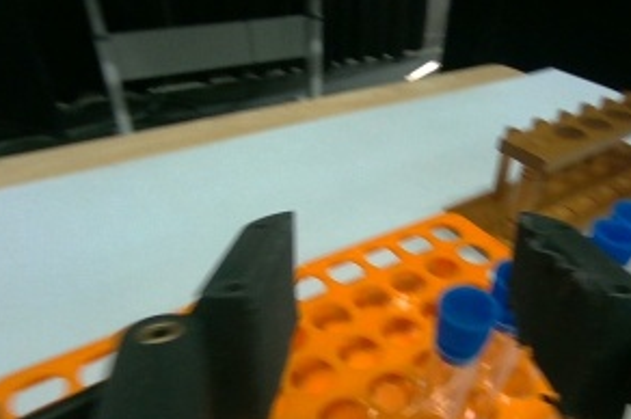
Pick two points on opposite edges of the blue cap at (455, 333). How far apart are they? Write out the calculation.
Actual size: about 2.2 cm
Endpoints: (443, 359), (478, 289)
Size in the image = sqrt((478 - 443)^2 + (359 - 289)^2) = 78 px
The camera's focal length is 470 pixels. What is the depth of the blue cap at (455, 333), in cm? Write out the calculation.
Depth = focal length * actual size / size in the image = 470 * 2.2 / 78 = 13.3 cm
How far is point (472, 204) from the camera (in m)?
0.355
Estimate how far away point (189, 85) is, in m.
2.215
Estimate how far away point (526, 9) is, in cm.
134.6
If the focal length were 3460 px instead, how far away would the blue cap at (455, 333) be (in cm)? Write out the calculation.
Depth = focal length * actual size / size in the image = 3460 * 2.2 / 78 = 97.6 cm
